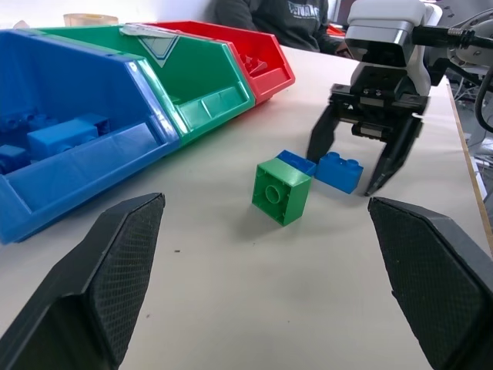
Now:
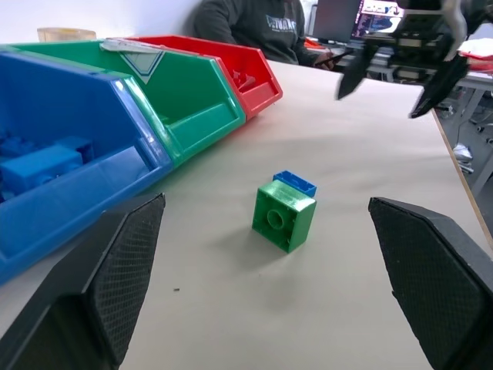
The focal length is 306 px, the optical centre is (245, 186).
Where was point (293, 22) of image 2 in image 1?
[316, 8]
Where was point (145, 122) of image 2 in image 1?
[156, 101]
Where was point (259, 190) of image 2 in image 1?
[259, 167]
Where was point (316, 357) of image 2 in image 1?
[297, 313]
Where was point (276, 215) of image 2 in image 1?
[274, 190]
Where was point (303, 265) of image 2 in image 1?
[297, 237]
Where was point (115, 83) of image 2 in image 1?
[130, 64]
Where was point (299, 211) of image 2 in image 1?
[293, 186]
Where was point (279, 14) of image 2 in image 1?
out of view
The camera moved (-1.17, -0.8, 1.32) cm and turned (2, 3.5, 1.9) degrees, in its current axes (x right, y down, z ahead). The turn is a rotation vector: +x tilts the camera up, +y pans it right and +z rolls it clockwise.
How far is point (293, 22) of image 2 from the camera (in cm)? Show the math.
Match in image 1: (316, 8)
Lens distortion: small
Without the rotation = (316, 8) rotated by (-2, -3.5, -1.9) degrees = (290, 22)
Shift in x = 290 - 293 = -3 px, too small to triangulate
Depth by eye ≈ 119.1 cm
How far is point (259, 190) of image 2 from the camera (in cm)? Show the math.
Match in image 1: (259, 167)
Lens distortion: small
Without the rotation = (259, 167) rotated by (-2, -3.5, -1.9) degrees = (240, 178)
Shift in x = 240 - 259 = -19 px
Pixels from centre = 240 - 245 = -5 px
Depth = (focal length * move right - pixels from centre * move ahead) / shift = (306 * (-1.17) - (-5) * 1.32) / (-19) = (-358.02 - (-6.6)) / (-19) = -351.42 / (-19) = 18.5 cm
